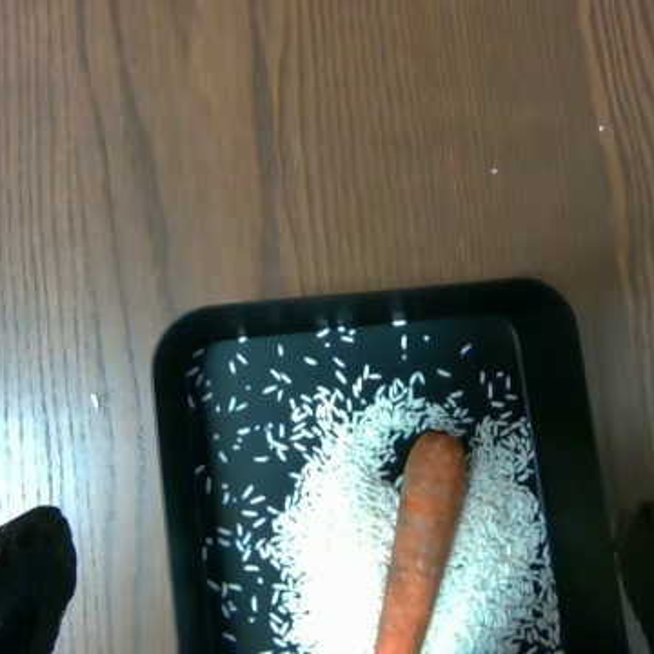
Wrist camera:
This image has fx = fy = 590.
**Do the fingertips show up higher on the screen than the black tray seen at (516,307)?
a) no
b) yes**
a

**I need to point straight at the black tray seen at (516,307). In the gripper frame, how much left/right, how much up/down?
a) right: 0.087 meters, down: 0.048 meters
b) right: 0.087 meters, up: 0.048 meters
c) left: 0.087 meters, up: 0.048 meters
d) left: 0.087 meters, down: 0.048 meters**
a

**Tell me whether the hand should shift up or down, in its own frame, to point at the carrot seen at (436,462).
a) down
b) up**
a

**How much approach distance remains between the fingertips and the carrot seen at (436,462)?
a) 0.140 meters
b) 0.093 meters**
a

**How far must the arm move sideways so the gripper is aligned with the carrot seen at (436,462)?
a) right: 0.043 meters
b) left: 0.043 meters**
a

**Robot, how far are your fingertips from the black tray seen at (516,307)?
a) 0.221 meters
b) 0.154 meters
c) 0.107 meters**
a

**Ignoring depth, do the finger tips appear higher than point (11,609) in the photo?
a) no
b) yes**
b

